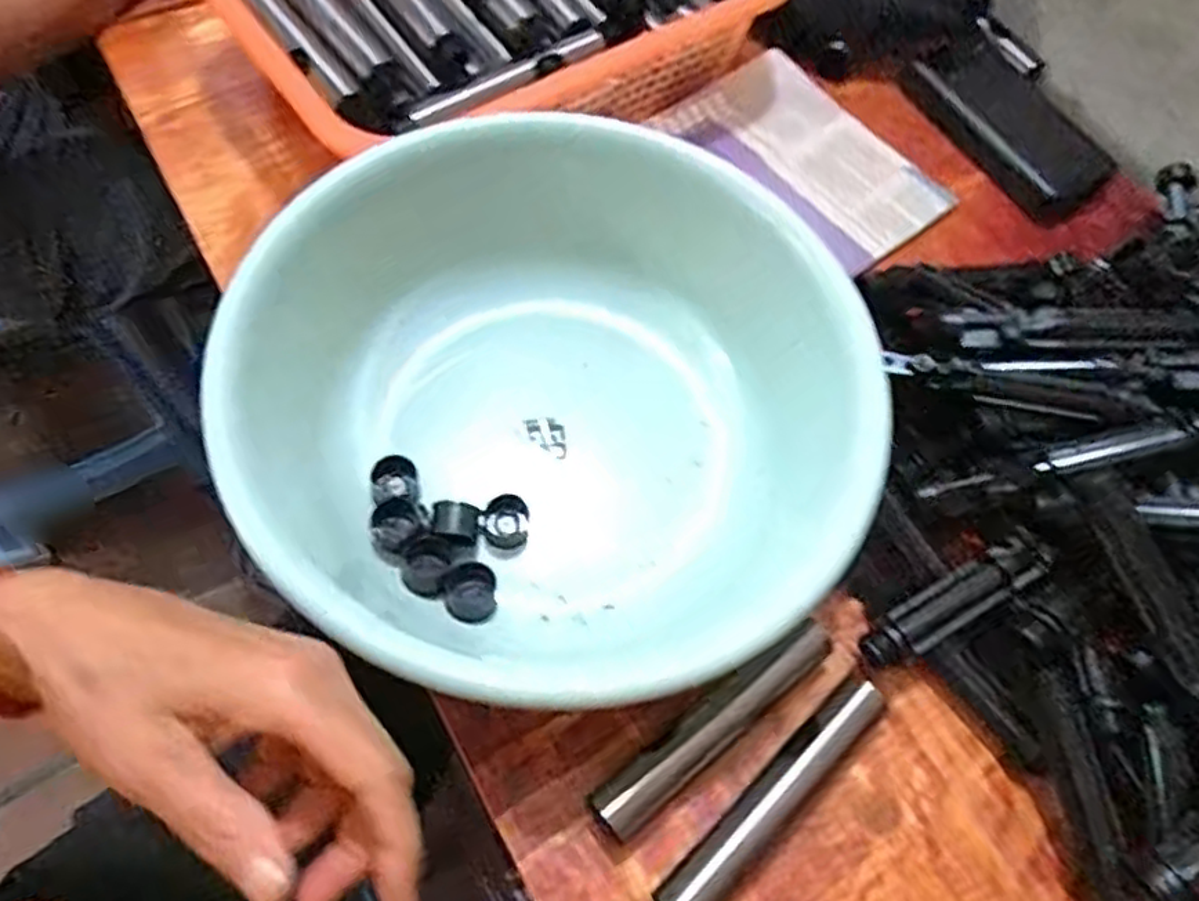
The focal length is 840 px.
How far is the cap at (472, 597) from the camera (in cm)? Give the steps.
Edges: (470, 561), (470, 624)
True size ≈ 3.1 cm
Size in pixels = 624 - 561 = 63 px
Distance = focal length · true size / size in pixels = 840 · 3.1 / 63 = 41.3 cm
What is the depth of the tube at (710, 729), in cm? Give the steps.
Edges: (601, 824), (822, 627)
True size ≈ 14.0 cm
Size in pixels = √((822 - 601)² + (824 - 627)²) = 296 px
Distance = focal length · true size / size in pixels = 840 · 14.0 / 296 = 39.7 cm
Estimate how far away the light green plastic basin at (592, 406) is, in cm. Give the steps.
Edges: (198, 401), (893, 401)
True size ≈ 34.9 cm
Size in pixels = 893 - 198 = 695 px
Distance = focal length · true size / size in pixels = 840 · 34.9 / 695 = 42.2 cm
